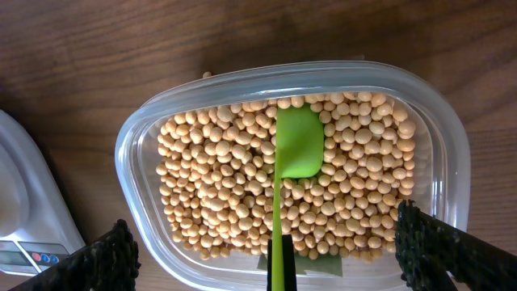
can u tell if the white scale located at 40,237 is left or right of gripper left
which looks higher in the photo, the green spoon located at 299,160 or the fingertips The green spoon located at 299,160.
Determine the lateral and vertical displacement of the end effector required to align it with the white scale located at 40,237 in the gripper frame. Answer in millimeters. left by 225, down by 129
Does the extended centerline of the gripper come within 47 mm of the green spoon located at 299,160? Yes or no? Yes.
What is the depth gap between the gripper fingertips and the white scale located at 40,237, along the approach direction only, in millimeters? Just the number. 132
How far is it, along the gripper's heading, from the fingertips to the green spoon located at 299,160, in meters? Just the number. 0.046
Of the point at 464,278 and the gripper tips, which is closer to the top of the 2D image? The gripper tips.
